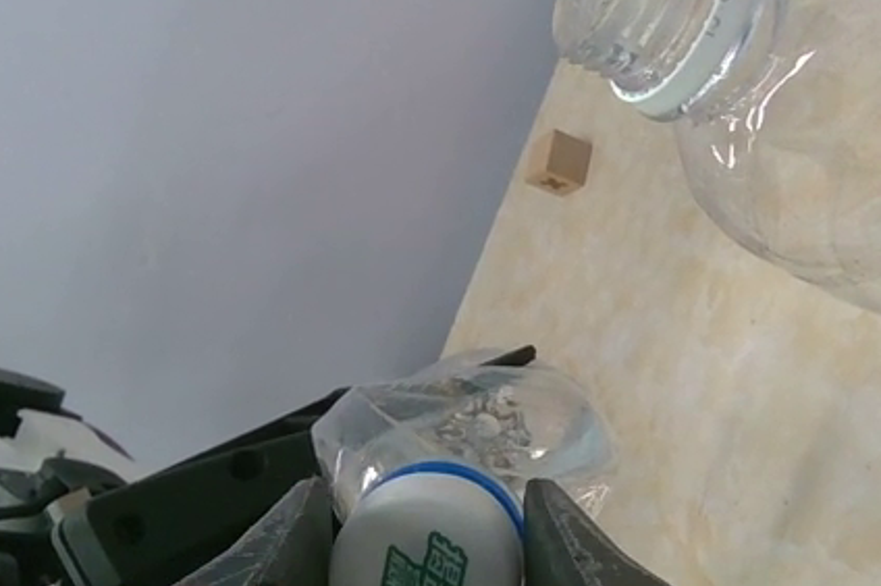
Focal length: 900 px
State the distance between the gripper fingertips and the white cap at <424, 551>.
1.6 cm.
